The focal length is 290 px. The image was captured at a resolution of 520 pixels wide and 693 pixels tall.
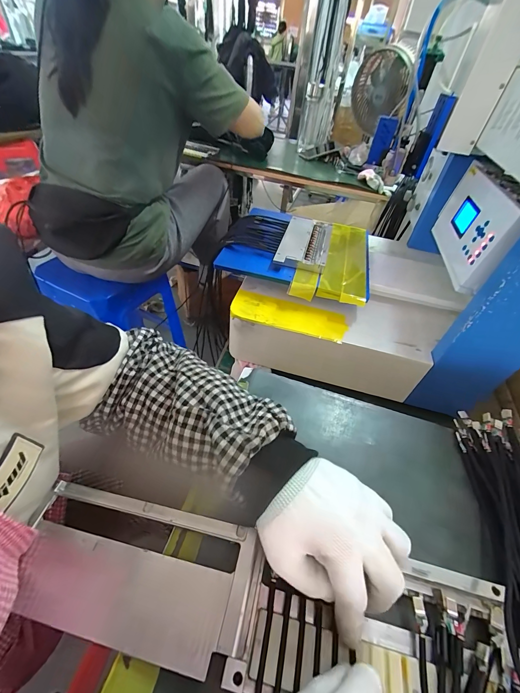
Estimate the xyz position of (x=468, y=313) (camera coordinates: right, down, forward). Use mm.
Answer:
(292, -47, 406)

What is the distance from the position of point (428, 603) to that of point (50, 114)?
0.968m

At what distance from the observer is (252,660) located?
189mm

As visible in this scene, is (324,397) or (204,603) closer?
(204,603)

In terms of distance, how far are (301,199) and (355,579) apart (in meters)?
2.674

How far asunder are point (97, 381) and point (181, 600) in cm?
18.1

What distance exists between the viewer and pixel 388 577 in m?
0.186

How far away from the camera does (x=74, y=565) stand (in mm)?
227

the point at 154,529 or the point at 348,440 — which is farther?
the point at 348,440

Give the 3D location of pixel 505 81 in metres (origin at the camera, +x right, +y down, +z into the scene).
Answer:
(0.374, -0.404, 0.442)

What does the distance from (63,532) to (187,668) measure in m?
0.138

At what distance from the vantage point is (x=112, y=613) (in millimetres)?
204

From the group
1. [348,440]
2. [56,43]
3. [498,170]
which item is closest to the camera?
[348,440]

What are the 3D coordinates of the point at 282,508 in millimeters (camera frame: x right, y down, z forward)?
(15, 107, 192)

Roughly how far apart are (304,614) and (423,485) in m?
0.164

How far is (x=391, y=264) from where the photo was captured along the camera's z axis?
62.3cm

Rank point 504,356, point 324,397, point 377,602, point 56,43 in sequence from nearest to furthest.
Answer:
point 377,602
point 324,397
point 504,356
point 56,43

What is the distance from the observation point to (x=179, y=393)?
0.799 ft

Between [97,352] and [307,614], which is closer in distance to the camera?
[307,614]

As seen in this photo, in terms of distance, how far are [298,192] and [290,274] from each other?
7.294 feet

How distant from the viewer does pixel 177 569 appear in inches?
8.68

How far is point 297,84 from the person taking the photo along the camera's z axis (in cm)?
150.1

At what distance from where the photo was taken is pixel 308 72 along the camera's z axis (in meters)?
1.395
